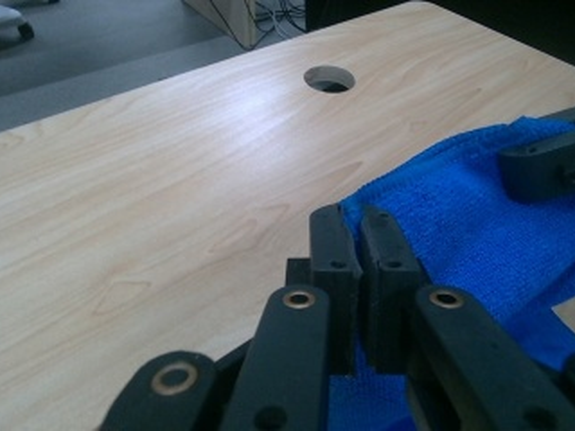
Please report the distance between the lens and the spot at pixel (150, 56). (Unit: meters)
1.488 meters

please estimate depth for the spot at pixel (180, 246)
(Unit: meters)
0.241 meters

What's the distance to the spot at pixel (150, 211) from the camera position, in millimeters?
258 millimeters

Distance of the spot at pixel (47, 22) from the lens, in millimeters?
1613 millimeters

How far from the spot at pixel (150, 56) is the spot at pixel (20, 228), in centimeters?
142.6 centimeters

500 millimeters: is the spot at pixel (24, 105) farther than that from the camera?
yes

